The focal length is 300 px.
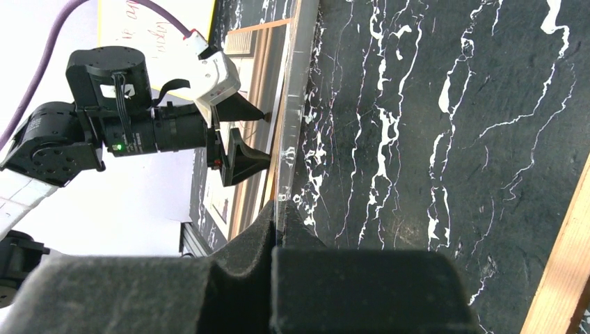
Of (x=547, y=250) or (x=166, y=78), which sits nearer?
(x=547, y=250)

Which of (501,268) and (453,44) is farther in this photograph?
(453,44)

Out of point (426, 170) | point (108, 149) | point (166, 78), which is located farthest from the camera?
point (166, 78)

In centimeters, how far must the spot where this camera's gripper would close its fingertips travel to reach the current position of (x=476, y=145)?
14.9

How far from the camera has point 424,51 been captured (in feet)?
0.80

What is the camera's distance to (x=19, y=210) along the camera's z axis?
343 millimetres

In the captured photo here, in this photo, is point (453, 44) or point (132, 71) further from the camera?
point (132, 71)

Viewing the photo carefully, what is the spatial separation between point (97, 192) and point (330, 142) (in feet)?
2.48

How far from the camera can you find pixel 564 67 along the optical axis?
0.17 m

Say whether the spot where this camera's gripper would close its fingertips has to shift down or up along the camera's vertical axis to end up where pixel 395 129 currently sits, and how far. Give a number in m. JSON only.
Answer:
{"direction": "up", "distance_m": 0.054}

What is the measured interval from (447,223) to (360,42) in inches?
7.80

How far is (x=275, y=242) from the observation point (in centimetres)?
9.0

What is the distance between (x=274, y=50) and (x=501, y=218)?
383mm

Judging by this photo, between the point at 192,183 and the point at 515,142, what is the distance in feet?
2.71

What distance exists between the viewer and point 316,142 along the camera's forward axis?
1.193 feet

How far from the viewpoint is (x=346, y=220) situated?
313 millimetres

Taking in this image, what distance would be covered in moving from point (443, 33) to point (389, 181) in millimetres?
126

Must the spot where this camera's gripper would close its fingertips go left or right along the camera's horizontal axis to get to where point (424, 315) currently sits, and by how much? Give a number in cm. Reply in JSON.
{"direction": "right", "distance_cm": 2.0}

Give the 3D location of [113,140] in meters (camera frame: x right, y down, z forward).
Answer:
(-0.203, -0.033, 0.335)

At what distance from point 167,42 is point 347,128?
0.61m

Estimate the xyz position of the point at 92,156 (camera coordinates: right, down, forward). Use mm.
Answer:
(-219, -15, 323)

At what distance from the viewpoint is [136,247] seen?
0.89 meters

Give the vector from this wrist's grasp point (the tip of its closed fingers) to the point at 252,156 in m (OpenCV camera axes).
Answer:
(-0.046, -0.034, 0.230)

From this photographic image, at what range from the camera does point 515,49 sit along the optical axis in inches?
7.45

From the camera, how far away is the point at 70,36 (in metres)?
0.73

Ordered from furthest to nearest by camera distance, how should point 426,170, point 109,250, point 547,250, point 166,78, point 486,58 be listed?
point 109,250, point 166,78, point 426,170, point 486,58, point 547,250

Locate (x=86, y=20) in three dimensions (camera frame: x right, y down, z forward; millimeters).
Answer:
(-519, -372, 741)
